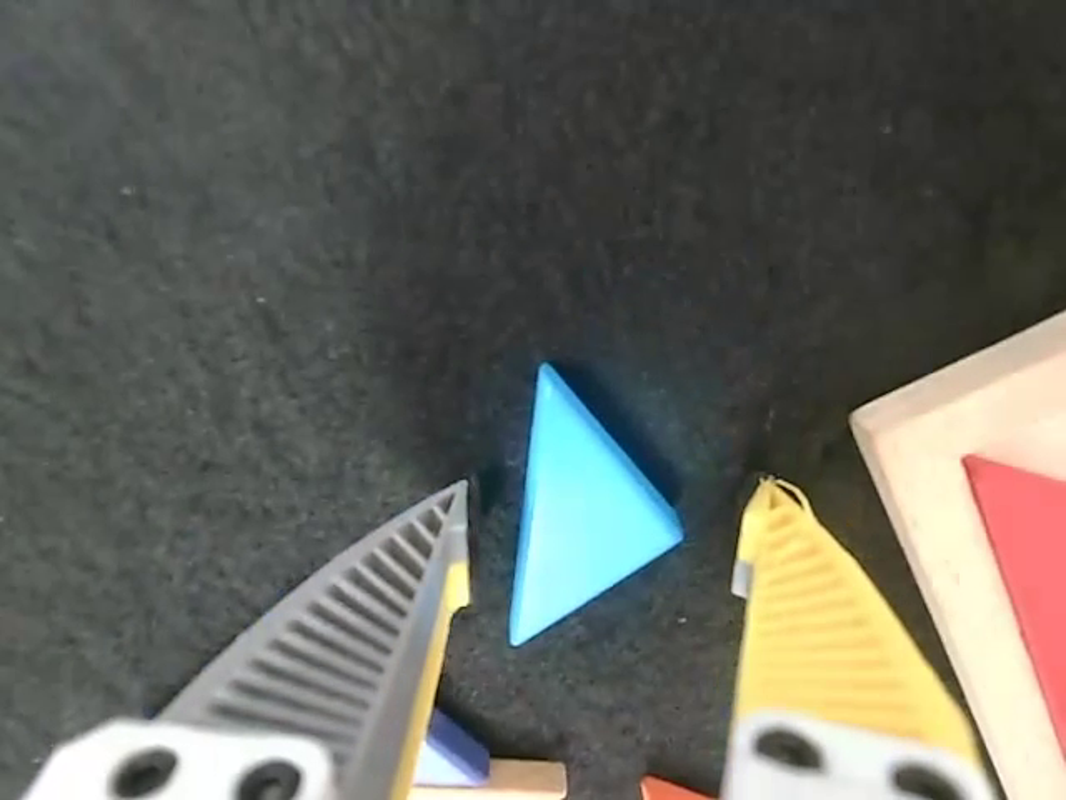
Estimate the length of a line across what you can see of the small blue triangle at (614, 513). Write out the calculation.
Actual size: about 2.4 cm
Opposite edges: (523, 504), (679, 521)
Size in the image = sqrt((679 - 523)^2 + (521 - 504)^2) = 157 px
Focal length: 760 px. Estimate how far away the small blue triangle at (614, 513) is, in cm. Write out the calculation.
Depth = focal length * actual size / size in the image = 760 * 2.4 / 157 = 11.6 cm
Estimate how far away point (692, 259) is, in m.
0.101
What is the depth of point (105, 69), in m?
0.094
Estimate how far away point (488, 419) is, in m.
0.111
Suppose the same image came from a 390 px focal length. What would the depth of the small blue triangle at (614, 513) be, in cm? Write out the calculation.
Depth = focal length * actual size / size in the image = 390 * 2.4 / 157 = 6.0 cm
